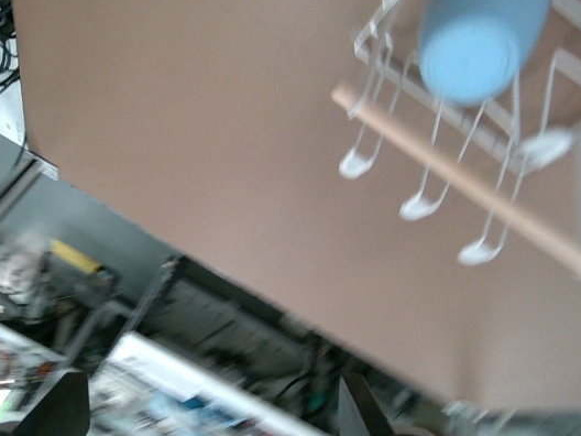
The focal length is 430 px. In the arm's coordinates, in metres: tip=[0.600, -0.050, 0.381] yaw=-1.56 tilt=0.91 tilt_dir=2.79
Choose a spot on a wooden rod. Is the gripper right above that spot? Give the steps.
Wooden rod: pixel (561, 247)
Where the gripper would land: (353, 100)
Error right in the picture ≈ 0.168 m
Error up in the picture ≈ -0.084 m
Picture right, in the arm's axes = (cos(yaw), sin(yaw)) = (cos(-1.56), sin(-1.56)) = (0.011, -1.000)
Picture up, in the arm's axes = (-sin(yaw), cos(yaw)) = (1.000, 0.011)
Move = error right × picture right + error up × picture up = 0.168 × (0.011, -1.000) + (-0.084) × (1.000, 0.011) = (-0.082, -0.169) m
New position = tip + move = (0.600, -0.050) + (-0.082, -0.169) = (0.518, -0.219) m
Length of the move = √((-0.082)² + (-0.169)²) = 0.188 m
Lined up (within 0.02 m)? 0.188 ≥ 0.02, so no
